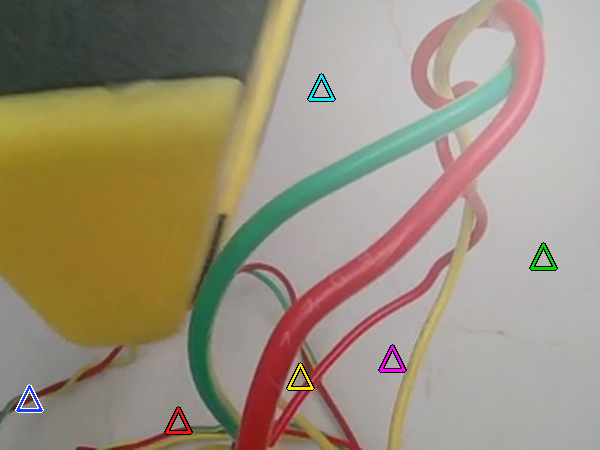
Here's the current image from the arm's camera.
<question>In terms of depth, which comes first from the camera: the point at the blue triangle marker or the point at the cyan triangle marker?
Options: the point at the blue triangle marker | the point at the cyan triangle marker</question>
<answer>the point at the blue triangle marker</answer>
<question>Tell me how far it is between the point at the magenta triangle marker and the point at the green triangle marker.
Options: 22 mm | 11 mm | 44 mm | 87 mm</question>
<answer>87 mm</answer>
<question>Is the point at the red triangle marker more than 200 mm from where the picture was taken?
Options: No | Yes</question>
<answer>Yes</answer>
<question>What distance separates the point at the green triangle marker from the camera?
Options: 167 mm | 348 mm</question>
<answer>348 mm</answer>
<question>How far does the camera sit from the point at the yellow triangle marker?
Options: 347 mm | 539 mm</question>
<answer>347 mm</answer>
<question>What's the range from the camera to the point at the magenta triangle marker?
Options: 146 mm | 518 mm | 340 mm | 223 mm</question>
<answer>340 mm</answer>
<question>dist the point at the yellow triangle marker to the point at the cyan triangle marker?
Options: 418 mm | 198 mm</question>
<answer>198 mm</answer>
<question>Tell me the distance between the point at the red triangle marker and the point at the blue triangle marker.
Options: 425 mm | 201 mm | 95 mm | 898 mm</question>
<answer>95 mm</answer>
